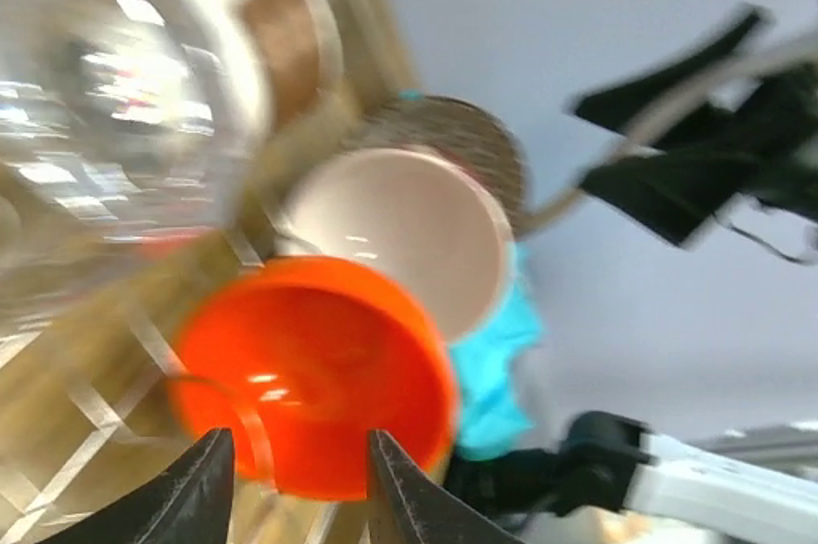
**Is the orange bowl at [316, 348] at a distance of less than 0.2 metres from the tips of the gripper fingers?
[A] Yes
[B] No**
A

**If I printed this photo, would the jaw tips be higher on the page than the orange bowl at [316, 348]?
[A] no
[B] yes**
A

